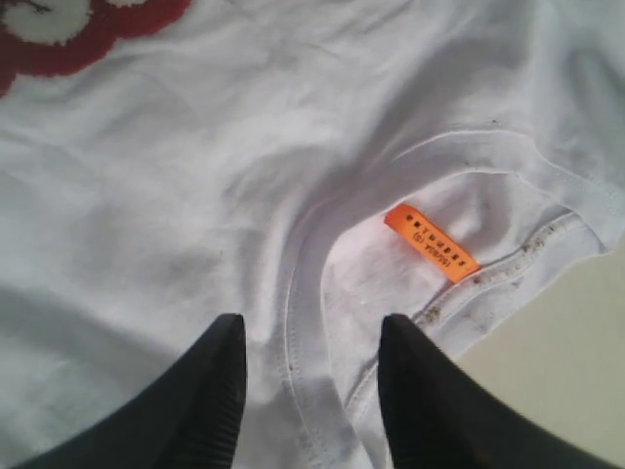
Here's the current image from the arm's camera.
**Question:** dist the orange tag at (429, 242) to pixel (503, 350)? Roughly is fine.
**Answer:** About 7 centimetres.

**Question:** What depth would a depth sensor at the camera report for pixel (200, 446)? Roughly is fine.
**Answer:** It's about 8 centimetres away.

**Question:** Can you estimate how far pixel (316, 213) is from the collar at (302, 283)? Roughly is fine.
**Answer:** Somewhere around 3 centimetres.

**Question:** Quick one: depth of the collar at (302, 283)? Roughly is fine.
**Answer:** It's roughly 20 centimetres from the lens.

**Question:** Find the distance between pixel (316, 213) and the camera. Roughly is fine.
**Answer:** Maybe 20 centimetres.

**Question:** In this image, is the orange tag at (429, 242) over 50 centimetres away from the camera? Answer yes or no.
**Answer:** no

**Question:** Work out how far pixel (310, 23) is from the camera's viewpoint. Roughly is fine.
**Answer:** Estimated at 20 centimetres.

